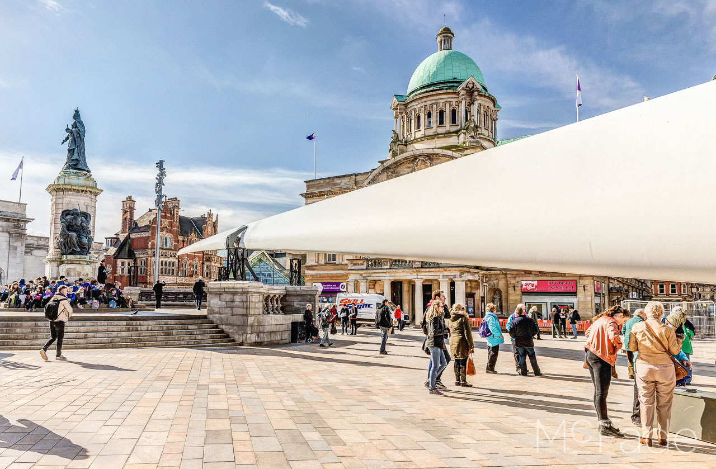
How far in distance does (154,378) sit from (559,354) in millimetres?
13147

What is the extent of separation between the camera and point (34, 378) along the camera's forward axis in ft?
29.2

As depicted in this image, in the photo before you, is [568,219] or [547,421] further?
[547,421]

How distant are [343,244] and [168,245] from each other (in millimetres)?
66782

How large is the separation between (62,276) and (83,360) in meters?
13.3

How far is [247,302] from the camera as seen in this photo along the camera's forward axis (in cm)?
1612

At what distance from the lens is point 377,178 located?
4738 cm

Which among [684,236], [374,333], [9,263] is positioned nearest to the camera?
[684,236]

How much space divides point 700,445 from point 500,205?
5.20 meters

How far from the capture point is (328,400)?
7.85 m

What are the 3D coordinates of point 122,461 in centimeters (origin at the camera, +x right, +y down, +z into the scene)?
(-229, 221, 477)

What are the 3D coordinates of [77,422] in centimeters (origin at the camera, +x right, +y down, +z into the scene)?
(-348, 234, 607)

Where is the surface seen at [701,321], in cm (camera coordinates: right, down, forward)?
(1507, 383, 2148)

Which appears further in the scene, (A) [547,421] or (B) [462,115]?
(B) [462,115]

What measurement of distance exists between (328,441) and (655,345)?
389 centimetres

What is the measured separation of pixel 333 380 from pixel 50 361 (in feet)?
21.8

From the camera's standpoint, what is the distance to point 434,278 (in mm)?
43125

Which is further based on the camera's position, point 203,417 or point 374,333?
point 374,333

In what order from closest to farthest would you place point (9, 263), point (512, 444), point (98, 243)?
point (512, 444)
point (9, 263)
point (98, 243)

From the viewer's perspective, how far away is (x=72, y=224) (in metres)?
28.1

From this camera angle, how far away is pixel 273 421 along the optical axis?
21.1 ft

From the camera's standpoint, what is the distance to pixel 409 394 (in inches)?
341

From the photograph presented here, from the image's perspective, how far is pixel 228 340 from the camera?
16.1 m
